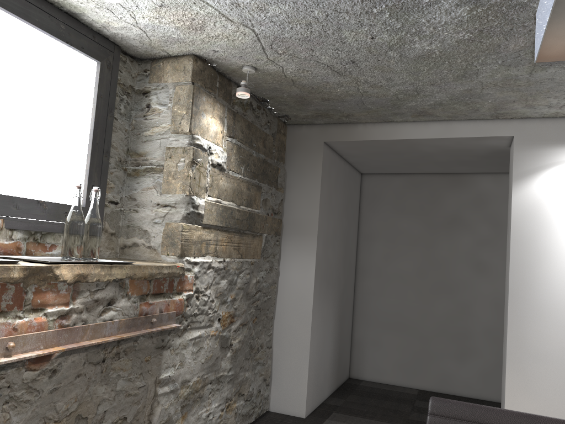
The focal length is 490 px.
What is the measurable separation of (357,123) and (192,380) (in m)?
2.10

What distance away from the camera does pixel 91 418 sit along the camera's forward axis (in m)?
1.87

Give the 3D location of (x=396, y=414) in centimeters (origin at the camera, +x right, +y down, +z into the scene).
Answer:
(87, 155, 375)

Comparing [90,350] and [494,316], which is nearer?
[90,350]

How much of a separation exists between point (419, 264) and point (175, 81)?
9.98 feet

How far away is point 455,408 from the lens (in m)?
1.18

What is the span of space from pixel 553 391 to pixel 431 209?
6.66 ft

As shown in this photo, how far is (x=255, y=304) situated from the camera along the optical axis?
3.28 m

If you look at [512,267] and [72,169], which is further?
[512,267]

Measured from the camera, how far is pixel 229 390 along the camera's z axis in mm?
2960

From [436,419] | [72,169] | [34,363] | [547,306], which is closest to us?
[436,419]

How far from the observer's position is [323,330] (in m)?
3.86

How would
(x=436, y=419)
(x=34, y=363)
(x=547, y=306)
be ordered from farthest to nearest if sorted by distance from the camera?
1. (x=547, y=306)
2. (x=34, y=363)
3. (x=436, y=419)

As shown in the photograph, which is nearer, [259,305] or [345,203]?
[259,305]

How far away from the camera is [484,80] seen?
2586 millimetres

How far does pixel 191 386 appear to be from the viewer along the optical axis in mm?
2536

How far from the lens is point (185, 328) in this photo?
2485mm

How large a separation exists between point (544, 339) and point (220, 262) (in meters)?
2.04

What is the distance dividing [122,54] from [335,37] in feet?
3.65

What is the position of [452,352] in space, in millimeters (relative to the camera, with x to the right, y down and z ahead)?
(1550, 1278, 4455)

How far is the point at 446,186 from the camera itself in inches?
182

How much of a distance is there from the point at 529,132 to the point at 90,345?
2.86 m

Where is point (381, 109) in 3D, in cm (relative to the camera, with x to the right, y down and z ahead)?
(65, -68, 321)
